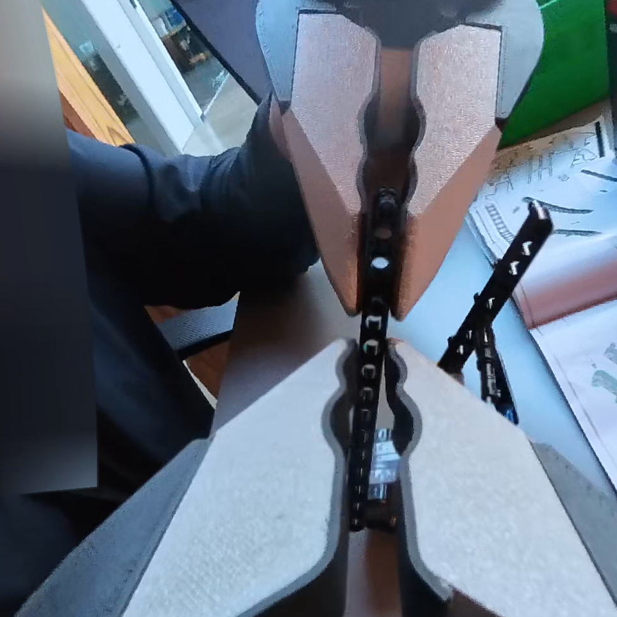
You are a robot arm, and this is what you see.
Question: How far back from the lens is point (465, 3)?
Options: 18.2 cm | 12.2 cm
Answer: 18.2 cm

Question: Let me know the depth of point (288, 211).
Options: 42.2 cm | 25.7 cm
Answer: 42.2 cm

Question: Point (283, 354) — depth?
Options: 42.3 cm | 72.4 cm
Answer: 42.3 cm

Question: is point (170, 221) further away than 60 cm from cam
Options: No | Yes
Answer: No

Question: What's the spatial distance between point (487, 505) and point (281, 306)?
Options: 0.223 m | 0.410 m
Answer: 0.410 m

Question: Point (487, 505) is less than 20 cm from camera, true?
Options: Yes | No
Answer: Yes

